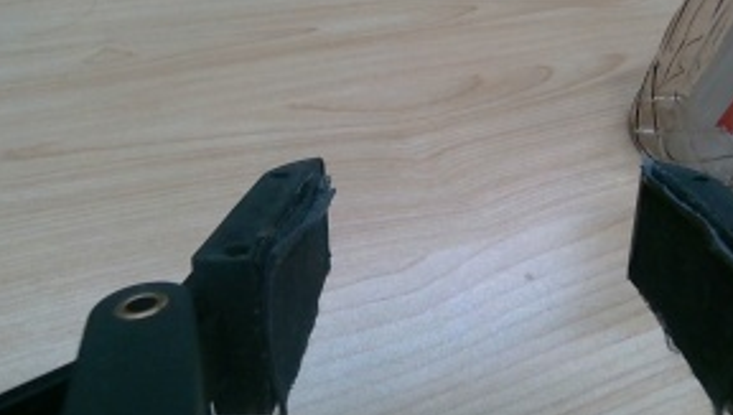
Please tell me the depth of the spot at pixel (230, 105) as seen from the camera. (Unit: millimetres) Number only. 264
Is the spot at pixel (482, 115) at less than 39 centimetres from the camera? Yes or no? yes
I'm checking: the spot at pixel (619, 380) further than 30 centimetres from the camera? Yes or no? no
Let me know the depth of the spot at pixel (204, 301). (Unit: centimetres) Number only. 7.3
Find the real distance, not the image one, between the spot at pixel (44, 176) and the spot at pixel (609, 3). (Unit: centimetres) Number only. 32.2
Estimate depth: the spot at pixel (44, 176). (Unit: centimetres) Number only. 23.6
